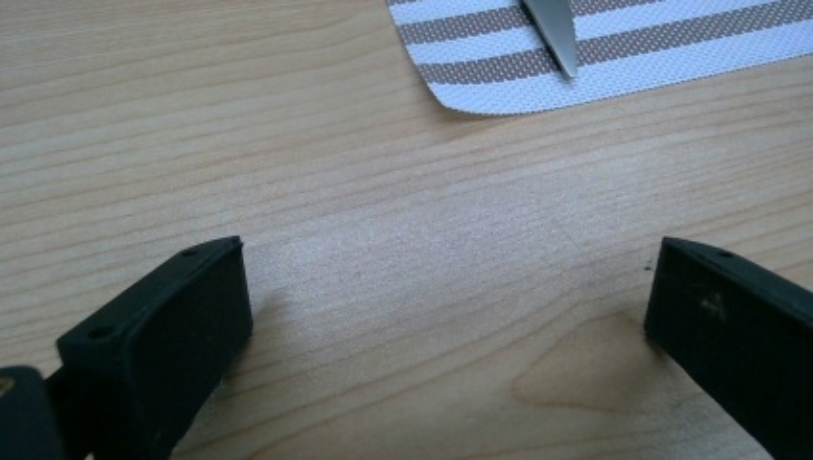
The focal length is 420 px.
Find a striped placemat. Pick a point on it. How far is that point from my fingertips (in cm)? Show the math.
Where the fingertips would meet: at (442, 258), depth ≈ 11.4 cm
Striped placemat: at (656, 43), depth ≈ 13.9 cm
Ahead = object depth - fingertip depth = 13.9 - 11.4 = 2.5 cm
Right of the fingertips ≈ 7.4 cm
Down from the fingertips ≈ -7.0 cm
Total distance = √(ahead² + right² + down²) = √(2.5² + 7.4² + (-7.0)²) = 10.5 cm
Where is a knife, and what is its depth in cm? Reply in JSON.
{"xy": [560, 29], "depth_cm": 13.6}
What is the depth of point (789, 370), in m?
0.058
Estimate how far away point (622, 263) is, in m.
0.104
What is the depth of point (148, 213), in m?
0.111
